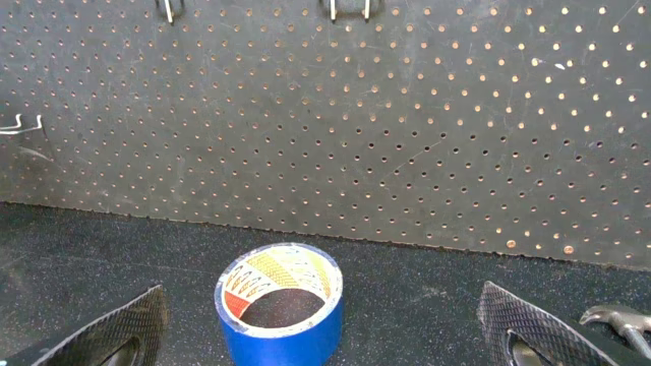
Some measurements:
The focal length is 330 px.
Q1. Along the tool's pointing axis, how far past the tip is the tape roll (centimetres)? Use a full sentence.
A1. Projected onto the approach axis, the distance from the fingertips to the tape roll comes to 13.4 centimetres.

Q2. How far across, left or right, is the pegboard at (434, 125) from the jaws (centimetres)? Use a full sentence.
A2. Taken left-right from the claw, the pegboard is located 9.5 centimetres right.

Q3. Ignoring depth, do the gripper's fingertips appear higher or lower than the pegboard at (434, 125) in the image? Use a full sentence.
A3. The gripper's fingertips are lower in the image.

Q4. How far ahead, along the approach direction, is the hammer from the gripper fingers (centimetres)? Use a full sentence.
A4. In the gripper's forward direction, the gap from the tips to the hammer measures 10.3 centimetres.

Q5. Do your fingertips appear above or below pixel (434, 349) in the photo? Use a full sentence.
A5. The fingertips appear above pixel (434, 349) in the photo.

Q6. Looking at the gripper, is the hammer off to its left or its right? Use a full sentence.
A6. With respect to the fingers, the hammer is located on the right.

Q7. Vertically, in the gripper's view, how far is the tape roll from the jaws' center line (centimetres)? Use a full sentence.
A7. To bring the jaws onto the tape roll vertically in the wrist view, the gripper should travel 15.0 centimetres down.

